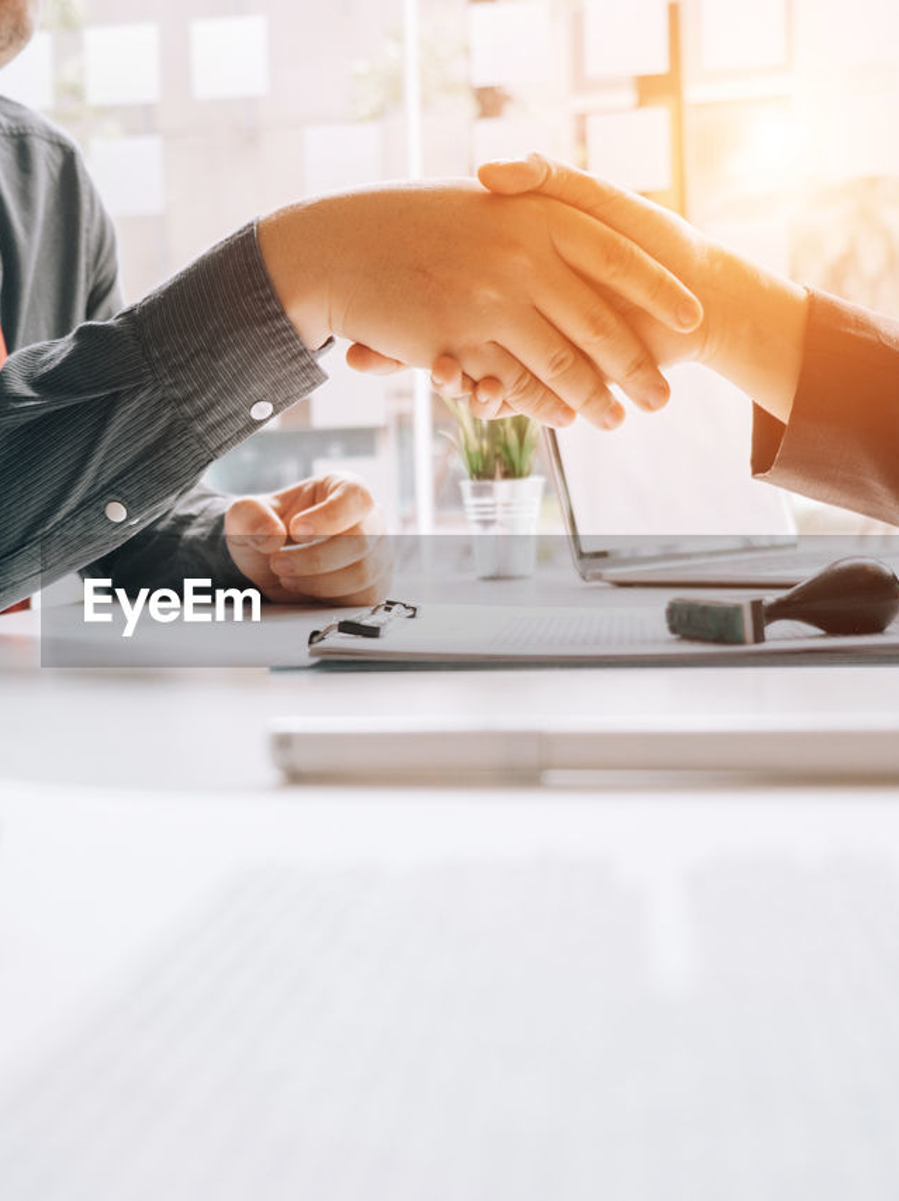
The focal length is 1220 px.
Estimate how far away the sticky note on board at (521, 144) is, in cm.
307.6
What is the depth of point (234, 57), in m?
3.15
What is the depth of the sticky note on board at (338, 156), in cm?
313.5
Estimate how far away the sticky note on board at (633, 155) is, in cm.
300.8
